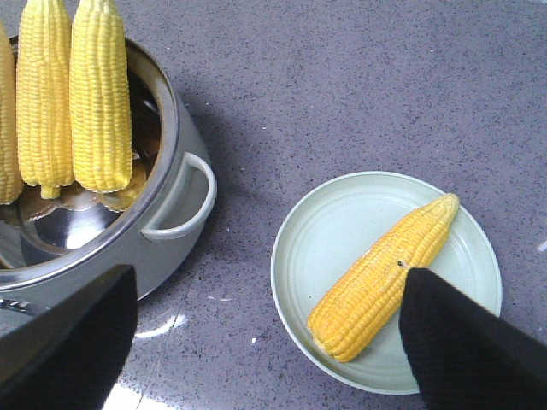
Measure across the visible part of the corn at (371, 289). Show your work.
True span ≈ 18.0 cm
Edge pixels: (321, 348), (452, 194)
Apparent span = √((452 - 321)² + (348 - 194)²) = 202 px
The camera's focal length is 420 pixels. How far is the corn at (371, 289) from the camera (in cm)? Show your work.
Depth = focal length · true span / apparent span = 420 · 18.0 / 202 = 37.4 cm
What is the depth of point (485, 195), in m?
0.43
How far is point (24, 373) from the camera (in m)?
0.07
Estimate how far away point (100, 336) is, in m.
0.10
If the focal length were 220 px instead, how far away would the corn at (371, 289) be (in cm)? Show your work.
Depth = focal length · true span / apparent span = 220 · 18.0 / 202 = 19.6 cm
